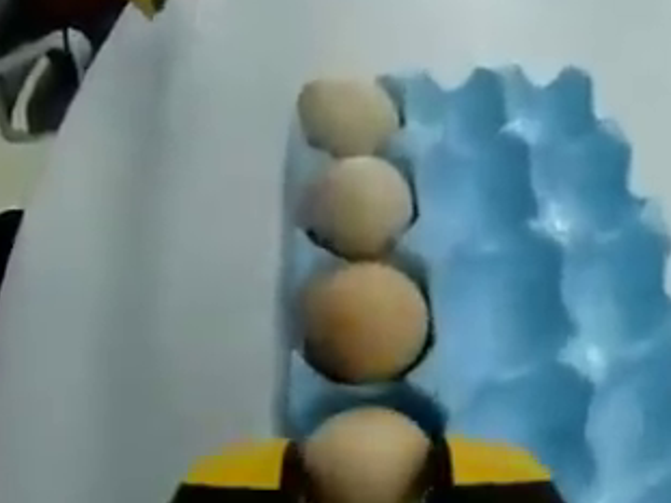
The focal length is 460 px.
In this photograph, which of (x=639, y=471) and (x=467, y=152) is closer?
(x=639, y=471)

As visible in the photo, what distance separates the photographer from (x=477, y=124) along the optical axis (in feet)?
0.624

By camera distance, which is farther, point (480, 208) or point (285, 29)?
point (285, 29)

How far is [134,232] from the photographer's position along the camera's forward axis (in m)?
0.228

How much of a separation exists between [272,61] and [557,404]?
25.5 centimetres

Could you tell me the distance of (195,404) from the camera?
0.179 m

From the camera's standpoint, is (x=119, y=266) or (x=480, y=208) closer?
(x=480, y=208)

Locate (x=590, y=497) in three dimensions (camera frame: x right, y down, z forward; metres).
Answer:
(0.076, 0.077, 0.107)

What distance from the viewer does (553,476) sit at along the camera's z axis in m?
0.121

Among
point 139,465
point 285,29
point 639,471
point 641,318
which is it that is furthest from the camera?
point 285,29

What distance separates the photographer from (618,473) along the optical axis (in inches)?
4.41

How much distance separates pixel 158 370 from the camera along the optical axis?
0.621 ft

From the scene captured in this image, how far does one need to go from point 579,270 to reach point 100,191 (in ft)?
0.842

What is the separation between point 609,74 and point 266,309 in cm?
24.2

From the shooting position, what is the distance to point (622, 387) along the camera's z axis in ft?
0.424

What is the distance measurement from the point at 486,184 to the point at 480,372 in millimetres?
80

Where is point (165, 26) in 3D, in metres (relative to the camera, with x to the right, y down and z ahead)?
(-0.148, -0.187, 0.331)

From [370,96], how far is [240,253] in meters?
0.093

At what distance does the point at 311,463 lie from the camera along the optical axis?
10.8 cm

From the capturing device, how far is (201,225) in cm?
22.2

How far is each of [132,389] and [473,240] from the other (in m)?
0.161

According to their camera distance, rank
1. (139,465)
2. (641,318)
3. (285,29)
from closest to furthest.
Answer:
1. (641,318)
2. (139,465)
3. (285,29)

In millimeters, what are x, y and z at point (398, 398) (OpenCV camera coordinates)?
(19, 45, 133)
